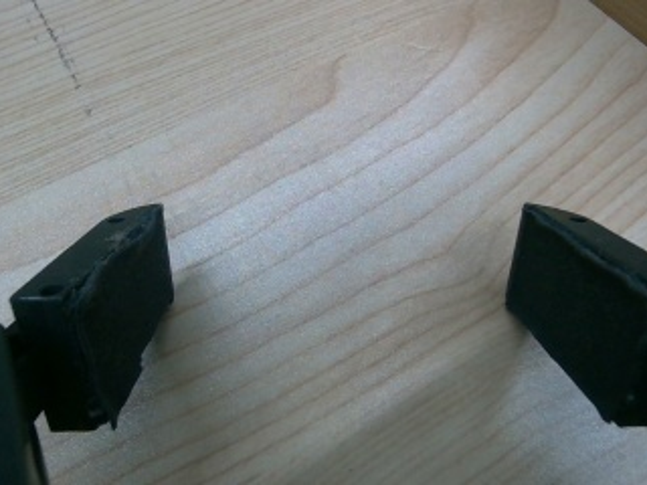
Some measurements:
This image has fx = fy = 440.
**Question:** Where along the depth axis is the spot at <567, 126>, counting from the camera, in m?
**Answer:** 0.124m.

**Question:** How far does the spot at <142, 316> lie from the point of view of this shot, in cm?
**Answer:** 7.6cm.

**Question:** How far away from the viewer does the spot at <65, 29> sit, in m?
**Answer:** 0.133m.

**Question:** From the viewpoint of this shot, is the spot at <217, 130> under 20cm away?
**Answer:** Yes.

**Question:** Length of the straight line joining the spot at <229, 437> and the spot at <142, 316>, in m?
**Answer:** 0.032m.

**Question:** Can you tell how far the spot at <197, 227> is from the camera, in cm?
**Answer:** 10.7cm.

